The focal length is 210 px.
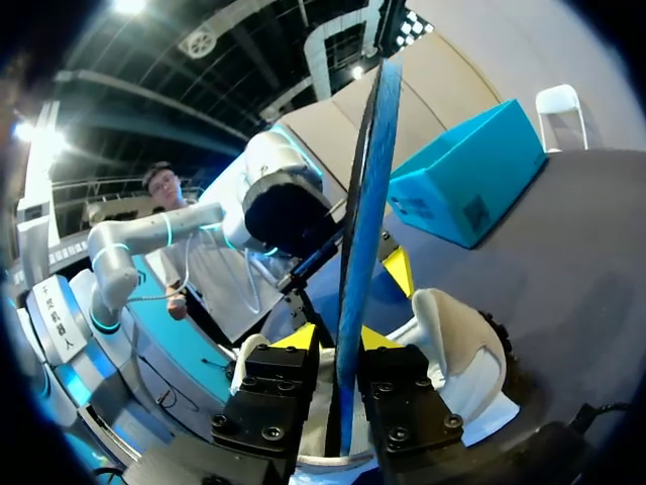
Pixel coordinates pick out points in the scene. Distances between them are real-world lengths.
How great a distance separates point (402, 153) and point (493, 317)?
2232 millimetres

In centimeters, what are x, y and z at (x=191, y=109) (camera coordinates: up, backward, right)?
(288.4, -291.6, -303.9)

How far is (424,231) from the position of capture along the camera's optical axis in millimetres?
465

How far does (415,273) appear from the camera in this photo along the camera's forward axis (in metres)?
0.357

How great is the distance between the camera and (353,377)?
85 millimetres

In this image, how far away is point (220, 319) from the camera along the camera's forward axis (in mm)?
862

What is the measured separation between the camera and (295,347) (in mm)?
87

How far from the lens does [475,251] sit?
271mm

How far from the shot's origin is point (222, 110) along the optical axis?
3.625m

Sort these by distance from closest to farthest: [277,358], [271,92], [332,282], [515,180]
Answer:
[277,358]
[515,180]
[332,282]
[271,92]

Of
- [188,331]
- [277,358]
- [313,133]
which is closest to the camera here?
[277,358]

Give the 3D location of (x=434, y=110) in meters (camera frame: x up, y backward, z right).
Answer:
(1.523, -1.812, 1.071)

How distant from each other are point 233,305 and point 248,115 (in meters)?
5.244

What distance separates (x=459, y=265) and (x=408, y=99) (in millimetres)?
2328

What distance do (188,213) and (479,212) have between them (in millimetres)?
742

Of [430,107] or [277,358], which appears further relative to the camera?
[430,107]

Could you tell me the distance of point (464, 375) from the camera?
0.075m

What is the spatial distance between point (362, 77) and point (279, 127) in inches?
45.27

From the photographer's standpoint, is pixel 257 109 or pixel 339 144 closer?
pixel 339 144

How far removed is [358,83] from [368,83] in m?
0.111

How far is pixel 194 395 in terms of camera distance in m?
1.431

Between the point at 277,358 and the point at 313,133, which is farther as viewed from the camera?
the point at 313,133

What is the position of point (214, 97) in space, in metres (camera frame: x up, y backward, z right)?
(3.224, -3.114, -2.629)
